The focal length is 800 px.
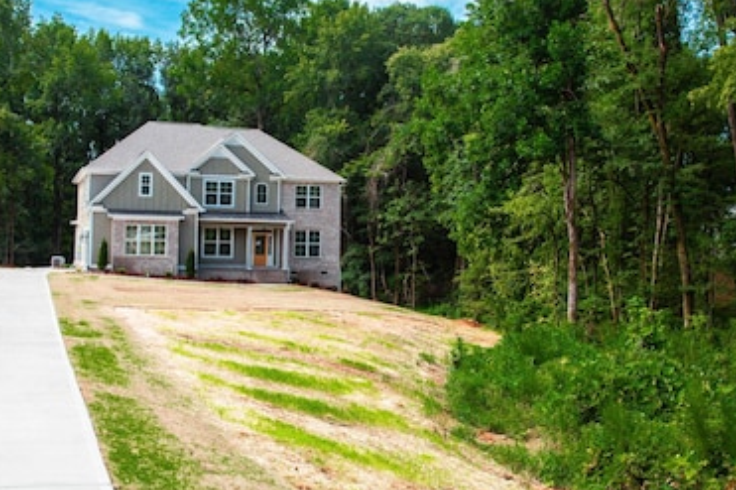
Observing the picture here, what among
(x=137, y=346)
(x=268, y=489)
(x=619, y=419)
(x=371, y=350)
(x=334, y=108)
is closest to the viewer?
(x=268, y=489)

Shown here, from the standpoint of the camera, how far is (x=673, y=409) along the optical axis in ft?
38.7

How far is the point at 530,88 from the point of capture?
2190cm

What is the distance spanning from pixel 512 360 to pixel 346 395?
4956mm

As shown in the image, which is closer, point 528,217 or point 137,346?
point 137,346

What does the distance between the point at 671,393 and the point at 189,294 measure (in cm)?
1625

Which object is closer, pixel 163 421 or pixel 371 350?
pixel 163 421

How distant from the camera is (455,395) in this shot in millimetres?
14936

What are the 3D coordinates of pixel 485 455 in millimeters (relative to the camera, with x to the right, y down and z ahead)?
(1608, 2923, 11439)

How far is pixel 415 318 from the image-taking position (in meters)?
25.9

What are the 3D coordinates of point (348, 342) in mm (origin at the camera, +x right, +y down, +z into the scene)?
(-455, 2118, 17635)

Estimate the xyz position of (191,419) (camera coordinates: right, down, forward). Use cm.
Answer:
(-197, 194, 888)

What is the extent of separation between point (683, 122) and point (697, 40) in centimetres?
258

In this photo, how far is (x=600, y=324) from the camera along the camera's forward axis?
82.6 ft

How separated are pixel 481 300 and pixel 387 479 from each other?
83.3 feet

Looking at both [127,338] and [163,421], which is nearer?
[163,421]

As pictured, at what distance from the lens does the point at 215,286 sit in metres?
30.4

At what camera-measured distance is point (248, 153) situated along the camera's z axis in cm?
3786

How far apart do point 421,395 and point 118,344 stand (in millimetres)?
5277

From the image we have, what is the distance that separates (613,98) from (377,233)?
21.2 metres

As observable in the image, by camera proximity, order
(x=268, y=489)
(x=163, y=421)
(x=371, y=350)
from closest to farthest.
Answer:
1. (x=268, y=489)
2. (x=163, y=421)
3. (x=371, y=350)

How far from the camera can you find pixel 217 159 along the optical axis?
37.2 m

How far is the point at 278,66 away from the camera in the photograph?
56.0 meters
